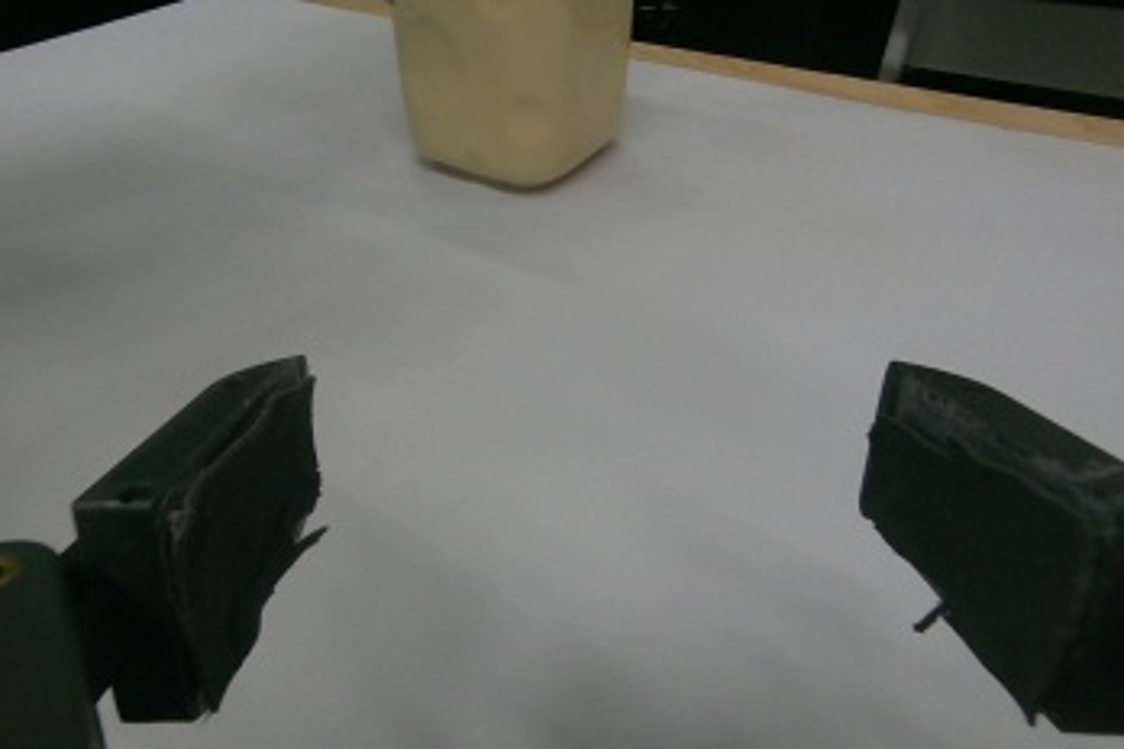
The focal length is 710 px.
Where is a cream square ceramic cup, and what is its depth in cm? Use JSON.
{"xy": [511, 40], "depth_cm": 25.9}
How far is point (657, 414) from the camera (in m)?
0.203
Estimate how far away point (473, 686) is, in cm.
14.6
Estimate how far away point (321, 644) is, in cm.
15.4
